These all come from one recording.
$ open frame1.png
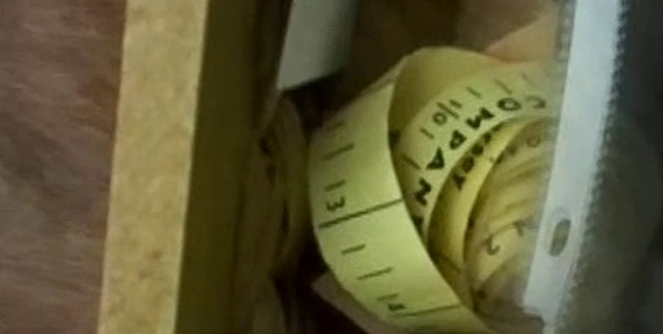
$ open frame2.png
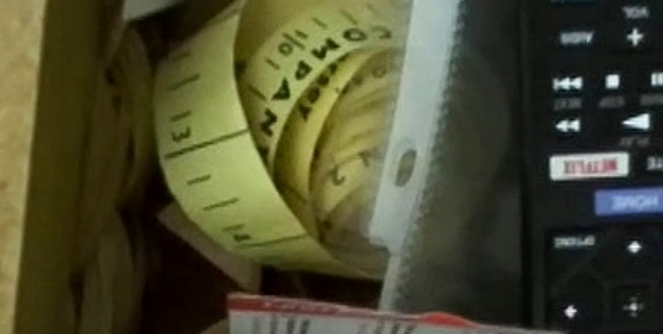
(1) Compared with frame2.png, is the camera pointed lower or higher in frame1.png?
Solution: higher
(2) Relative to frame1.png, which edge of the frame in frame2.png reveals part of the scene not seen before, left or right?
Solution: right
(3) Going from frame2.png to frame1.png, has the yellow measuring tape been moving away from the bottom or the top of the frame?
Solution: the top
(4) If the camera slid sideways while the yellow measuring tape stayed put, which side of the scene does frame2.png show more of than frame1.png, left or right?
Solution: right
